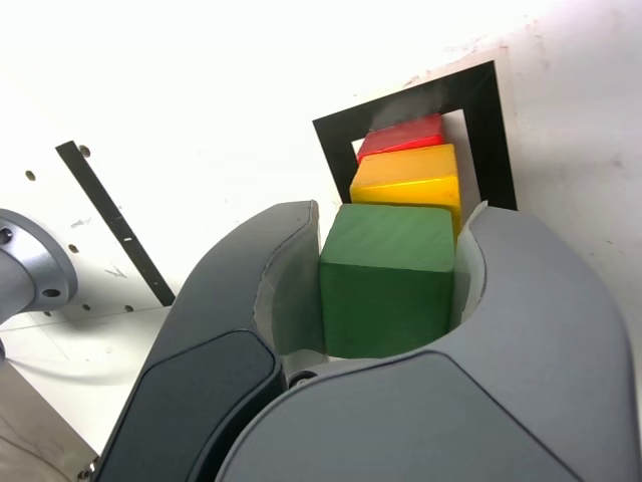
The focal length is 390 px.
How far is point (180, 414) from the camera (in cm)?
6.1
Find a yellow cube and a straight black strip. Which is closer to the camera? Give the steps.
Yellow cube: pixel (413, 176), depth ≈ 14.7 cm
Straight black strip: pixel (78, 166), depth ≈ 28.3 cm
Depths: 14.7 < 28.3
Closer to the camera: yellow cube
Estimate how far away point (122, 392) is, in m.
0.44
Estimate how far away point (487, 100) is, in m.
0.20
